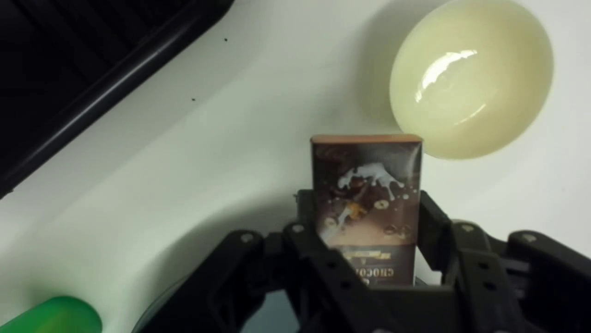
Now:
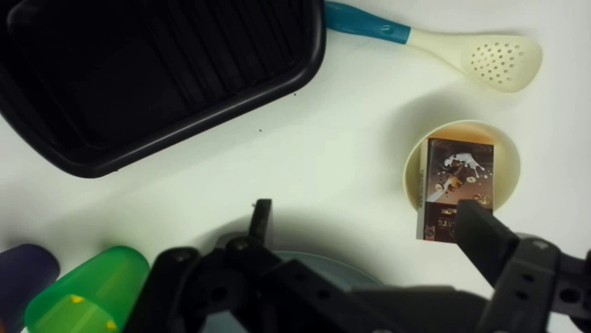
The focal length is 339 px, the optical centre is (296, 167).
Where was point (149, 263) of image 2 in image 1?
[101, 312]
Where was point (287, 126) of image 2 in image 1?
[227, 85]
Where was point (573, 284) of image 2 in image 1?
on the gripper
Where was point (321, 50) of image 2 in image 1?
out of view
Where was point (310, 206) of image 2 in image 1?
[283, 188]
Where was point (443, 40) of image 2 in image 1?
out of view
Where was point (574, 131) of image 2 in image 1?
out of view
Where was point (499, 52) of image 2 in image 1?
out of view
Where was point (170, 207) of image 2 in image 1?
[107, 231]
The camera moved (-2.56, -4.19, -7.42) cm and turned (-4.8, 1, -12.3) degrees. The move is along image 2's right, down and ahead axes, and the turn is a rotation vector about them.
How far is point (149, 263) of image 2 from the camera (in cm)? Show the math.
In image 1: (101, 312)
Lens distortion: small
With the camera's turn undone = (101, 312) rotated by (4.8, -1, 12.3) degrees = (75, 237)
Shift in x = 75 - 149 = -74 px
Pixels from centre = 75 - 296 = -221 px
Depth = (focal length · move right - pixels from centre · move ahead) / shift = (339 · (-2.56) - (-221) · (-7.42)) / (-74) = (-867.84 - 1639.82) / (-74) = -2507.66 / (-74) = 33.9 cm
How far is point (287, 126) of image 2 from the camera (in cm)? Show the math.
In image 1: (227, 85)
Lens distortion: small
With the camera's turn undone = (227, 85) rotated by (4.8, -1, 12.3) degrees = (242, 40)
Shift in y = 40 - 126 = -86 px
Pixels from centre = 40 - 167 = -127 px
Depth = (focal length · move down - pixels from centre · move ahead) / shift = (339 · (-4.19) - (-127) · (-7.42)) / (-86) = (-1420.41 - 942.34) / (-86) = -2362.75 / (-86) = 27.5 cm
